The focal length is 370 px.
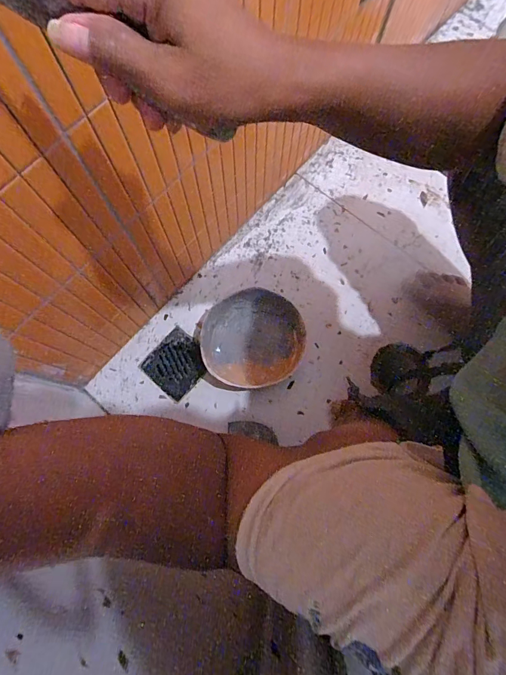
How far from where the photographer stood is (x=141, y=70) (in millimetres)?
201

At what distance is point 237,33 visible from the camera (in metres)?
0.203

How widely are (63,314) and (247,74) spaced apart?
41.2cm

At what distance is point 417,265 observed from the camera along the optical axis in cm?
76.4

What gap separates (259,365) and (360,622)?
0.547m

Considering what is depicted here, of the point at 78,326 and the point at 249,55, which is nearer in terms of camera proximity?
the point at 249,55

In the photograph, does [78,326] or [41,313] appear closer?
[41,313]

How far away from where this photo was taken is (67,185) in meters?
0.361

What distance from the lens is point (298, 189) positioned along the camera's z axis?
81.7cm

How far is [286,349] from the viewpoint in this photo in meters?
0.733

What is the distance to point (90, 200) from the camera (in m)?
0.397

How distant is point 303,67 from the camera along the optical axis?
222 millimetres

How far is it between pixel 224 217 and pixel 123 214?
28.1cm

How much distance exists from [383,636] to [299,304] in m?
0.618

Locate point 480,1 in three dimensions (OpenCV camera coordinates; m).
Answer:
(0.609, -0.900, 0.988)

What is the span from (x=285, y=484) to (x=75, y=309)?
0.429 m

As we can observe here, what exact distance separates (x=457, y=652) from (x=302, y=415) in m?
0.540

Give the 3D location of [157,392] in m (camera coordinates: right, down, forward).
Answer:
(-0.184, 0.107, 0.713)

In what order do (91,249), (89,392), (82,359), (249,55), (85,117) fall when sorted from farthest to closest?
(89,392) > (82,359) > (91,249) > (85,117) > (249,55)

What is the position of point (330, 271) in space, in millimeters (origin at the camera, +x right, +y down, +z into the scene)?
(162, -138, 771)

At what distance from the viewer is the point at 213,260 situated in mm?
779

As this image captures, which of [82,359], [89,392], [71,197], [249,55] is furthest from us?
[89,392]

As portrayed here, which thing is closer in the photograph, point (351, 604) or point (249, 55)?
point (351, 604)
